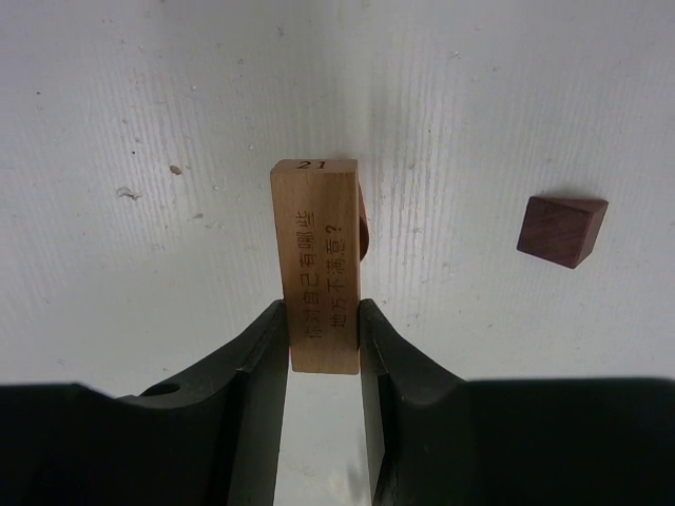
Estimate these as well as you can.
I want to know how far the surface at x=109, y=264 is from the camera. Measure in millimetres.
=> About 217 millimetres.
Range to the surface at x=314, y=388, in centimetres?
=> About 25.7 centimetres.
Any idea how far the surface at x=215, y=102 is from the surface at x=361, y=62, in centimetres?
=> About 6.6 centimetres.
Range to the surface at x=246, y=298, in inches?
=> About 9.0 inches.
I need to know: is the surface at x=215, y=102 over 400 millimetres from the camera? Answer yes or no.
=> No.
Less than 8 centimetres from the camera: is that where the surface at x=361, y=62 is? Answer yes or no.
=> No.
